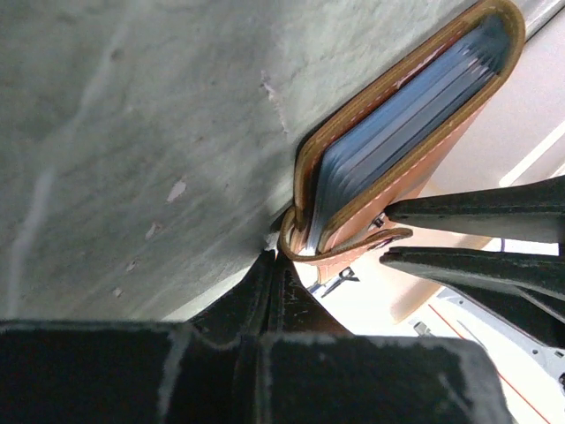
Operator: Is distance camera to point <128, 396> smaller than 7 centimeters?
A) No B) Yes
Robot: B
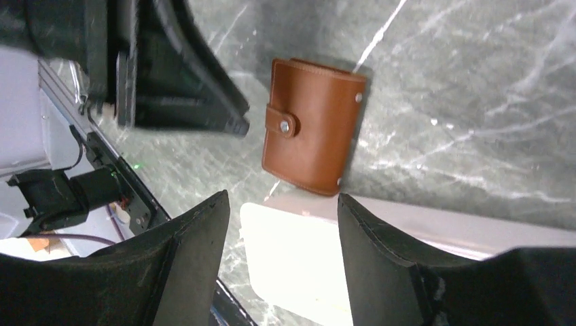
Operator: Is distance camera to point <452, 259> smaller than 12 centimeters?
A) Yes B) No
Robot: A
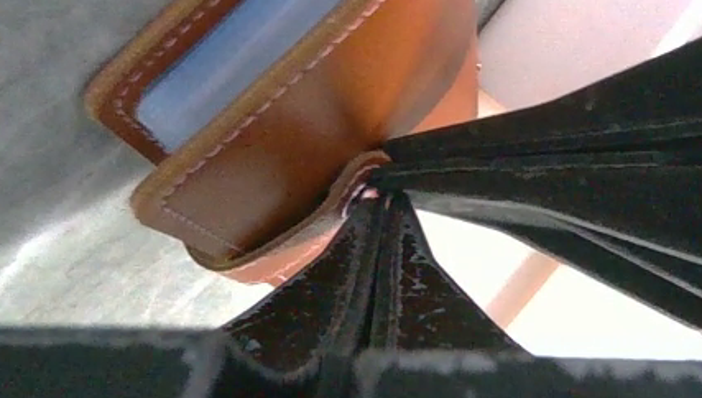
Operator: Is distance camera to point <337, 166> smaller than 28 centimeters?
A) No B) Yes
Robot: B
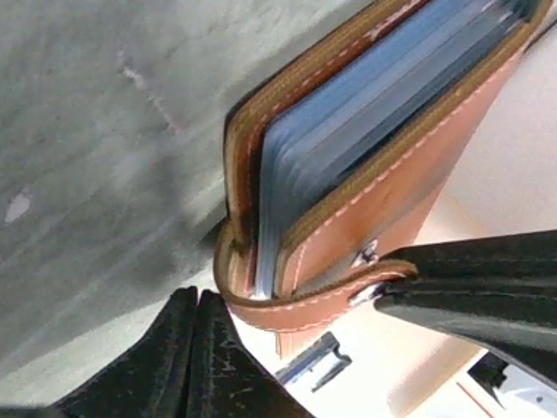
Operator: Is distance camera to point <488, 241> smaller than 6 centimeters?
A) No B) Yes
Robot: A
